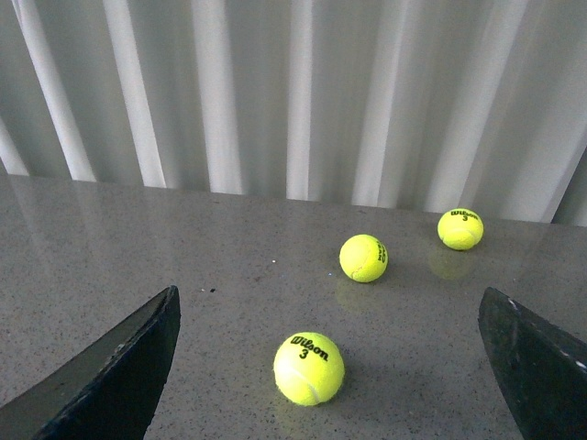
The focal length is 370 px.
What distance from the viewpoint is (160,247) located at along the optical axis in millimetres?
569

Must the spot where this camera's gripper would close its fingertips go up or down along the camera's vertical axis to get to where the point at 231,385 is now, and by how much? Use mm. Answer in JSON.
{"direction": "down", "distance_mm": 140}

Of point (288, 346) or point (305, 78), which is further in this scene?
point (305, 78)

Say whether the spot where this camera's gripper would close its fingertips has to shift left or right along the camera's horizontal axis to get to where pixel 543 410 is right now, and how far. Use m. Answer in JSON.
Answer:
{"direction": "right", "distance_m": 0.044}

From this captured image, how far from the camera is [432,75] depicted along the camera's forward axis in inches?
23.12

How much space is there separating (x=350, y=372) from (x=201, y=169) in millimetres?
502

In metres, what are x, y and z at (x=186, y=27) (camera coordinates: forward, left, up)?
(0.591, 0.173, 0.323)

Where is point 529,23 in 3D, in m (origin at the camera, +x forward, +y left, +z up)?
(0.531, -0.346, 0.296)

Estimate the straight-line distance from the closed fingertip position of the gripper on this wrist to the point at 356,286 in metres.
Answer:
0.420

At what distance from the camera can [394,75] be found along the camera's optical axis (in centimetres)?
58.7

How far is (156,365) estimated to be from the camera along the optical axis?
0.279 feet

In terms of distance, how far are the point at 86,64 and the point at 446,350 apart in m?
0.725

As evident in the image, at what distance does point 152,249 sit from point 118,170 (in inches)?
11.50

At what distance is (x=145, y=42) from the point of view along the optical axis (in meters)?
0.598

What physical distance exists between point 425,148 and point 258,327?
0.439 meters

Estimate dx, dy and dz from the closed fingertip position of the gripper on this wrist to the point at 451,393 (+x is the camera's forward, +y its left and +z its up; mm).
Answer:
(268, -153, -150)

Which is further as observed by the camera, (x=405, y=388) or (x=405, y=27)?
(x=405, y=27)

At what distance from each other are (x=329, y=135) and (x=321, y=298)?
0.310 metres

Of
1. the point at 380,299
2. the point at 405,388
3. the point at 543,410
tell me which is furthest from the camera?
the point at 380,299

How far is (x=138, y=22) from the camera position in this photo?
1.898 ft

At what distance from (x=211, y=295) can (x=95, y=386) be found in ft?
1.399

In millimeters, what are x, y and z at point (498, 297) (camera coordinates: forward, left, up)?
(93, -52, -18)

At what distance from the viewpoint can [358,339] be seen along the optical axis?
1.399 ft

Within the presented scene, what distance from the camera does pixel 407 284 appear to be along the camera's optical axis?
20.38 inches

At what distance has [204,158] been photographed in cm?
71.9

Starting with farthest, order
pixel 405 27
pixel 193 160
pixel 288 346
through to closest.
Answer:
pixel 193 160 > pixel 405 27 > pixel 288 346
